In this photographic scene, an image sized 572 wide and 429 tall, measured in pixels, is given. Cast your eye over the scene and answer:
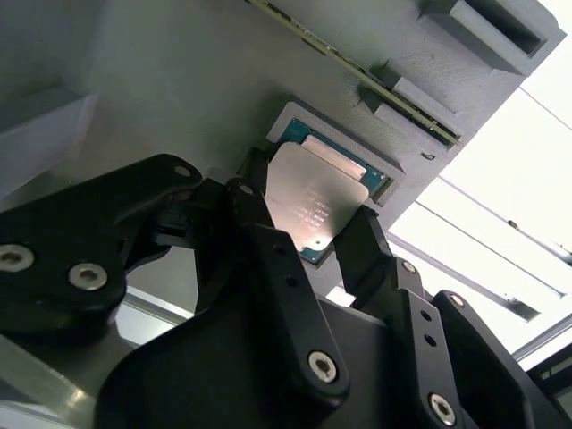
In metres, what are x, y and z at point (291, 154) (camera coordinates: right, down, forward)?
(0.003, -0.023, 0.139)

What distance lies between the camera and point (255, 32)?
131 mm

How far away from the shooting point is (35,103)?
123mm

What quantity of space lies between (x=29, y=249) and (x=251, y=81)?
0.333 ft

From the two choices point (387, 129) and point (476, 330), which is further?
point (387, 129)

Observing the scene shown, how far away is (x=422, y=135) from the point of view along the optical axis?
0.408 ft

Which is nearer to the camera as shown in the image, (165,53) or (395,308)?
(395,308)

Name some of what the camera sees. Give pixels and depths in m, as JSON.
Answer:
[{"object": "cpu", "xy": [314, 192], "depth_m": 0.146}, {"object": "square pocket", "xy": [382, 169], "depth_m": 0.144}]

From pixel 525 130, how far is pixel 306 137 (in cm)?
9.9

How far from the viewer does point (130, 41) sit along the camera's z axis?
13.3 centimetres

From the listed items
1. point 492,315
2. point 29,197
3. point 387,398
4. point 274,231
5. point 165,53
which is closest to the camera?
point 387,398

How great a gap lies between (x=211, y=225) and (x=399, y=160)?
8.9cm

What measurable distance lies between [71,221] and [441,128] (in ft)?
0.384

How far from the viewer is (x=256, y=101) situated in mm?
143

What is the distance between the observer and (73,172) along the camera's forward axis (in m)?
0.161

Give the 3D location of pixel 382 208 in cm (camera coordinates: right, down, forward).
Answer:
(4.6, -0.2, 16.5)

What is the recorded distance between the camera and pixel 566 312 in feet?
0.670

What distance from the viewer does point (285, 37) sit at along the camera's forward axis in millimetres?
131
